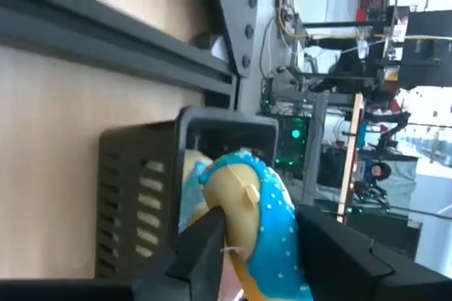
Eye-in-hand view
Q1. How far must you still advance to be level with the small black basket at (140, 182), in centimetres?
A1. around 1.2 centimetres

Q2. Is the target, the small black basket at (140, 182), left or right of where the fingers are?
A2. left

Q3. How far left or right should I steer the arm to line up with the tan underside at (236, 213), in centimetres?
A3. left 1.0 centimetres

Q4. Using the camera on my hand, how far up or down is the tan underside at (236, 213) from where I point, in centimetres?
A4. up 0.8 centimetres

